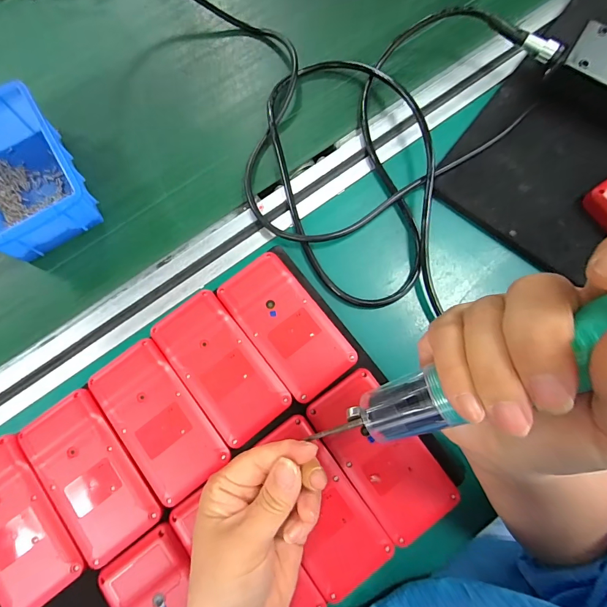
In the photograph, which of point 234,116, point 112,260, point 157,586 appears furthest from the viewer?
point 234,116

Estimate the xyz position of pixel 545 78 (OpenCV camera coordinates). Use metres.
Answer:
(0.236, -0.220, 0.367)

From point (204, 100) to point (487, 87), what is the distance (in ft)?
1.004

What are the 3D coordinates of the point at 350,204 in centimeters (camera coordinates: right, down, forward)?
(4.4, -9.6, 35.4)

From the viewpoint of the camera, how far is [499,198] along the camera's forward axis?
0.352m

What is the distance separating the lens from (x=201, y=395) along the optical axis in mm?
282

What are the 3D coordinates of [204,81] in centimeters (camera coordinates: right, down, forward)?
(-11.1, -24.6, 39.2)

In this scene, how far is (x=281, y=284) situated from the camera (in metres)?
0.306

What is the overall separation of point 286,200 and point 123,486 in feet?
0.922

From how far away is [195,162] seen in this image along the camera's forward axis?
1.196ft

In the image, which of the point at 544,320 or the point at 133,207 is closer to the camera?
the point at 544,320

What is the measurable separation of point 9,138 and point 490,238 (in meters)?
0.488

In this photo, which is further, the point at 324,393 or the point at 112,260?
the point at 112,260

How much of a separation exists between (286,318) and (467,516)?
21.4 centimetres

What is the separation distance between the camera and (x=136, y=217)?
13.69 inches

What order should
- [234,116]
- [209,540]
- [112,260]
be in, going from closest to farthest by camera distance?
1. [209,540]
2. [112,260]
3. [234,116]

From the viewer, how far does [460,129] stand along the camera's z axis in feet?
1.253

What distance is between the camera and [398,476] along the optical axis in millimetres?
278

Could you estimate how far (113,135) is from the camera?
1.215 feet

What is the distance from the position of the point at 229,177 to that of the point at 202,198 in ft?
0.114

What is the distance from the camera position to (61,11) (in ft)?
1.359

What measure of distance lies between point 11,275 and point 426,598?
44.4 cm

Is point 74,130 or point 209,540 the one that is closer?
point 209,540
